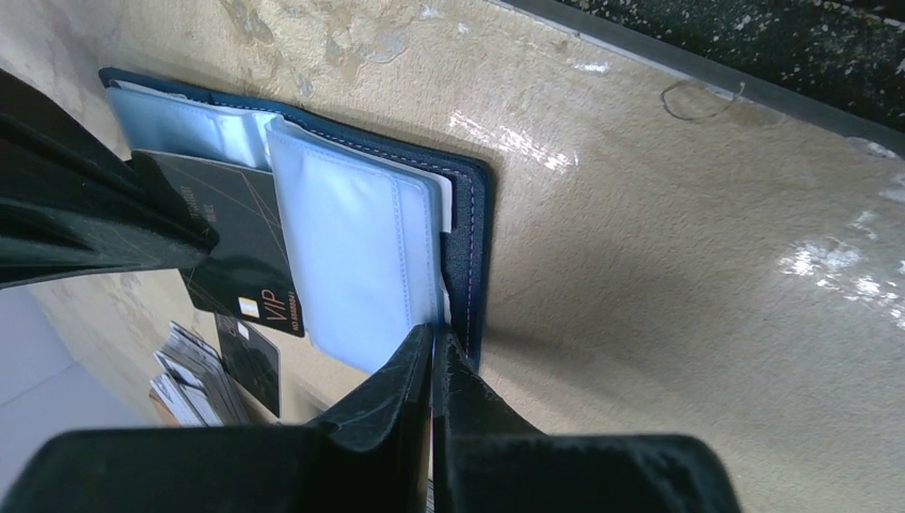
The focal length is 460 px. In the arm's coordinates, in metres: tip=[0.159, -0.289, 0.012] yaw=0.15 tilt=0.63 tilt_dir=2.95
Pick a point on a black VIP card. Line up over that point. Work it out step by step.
Black VIP card: pixel (218, 195)
Spot straight below the gripper: (447, 323)
Gap right in the image ≈ -0.079 m
Gap up in the image ≈ 0.032 m
Image right, in the arm's axes = (cos(yaw), sin(yaw)) = (cos(0.15), sin(0.15)) = (0.989, 0.149)
Image up, in the arm's axes = (-sin(yaw), cos(yaw)) = (-0.149, 0.989)
Move = gap right × image right + gap up × image up = -0.079 × (0.989, 0.149) + 0.032 × (-0.149, 0.989) = (-0.083, 0.020) m
Goal = tip + move = (0.159, -0.289) + (-0.083, 0.020) = (0.076, -0.269) m
Distance to move = √((-0.083)² + 0.020²) = 0.085 m
Lined up to begin with (within 0.02 m)? 0.085 ≥ 0.02, so no
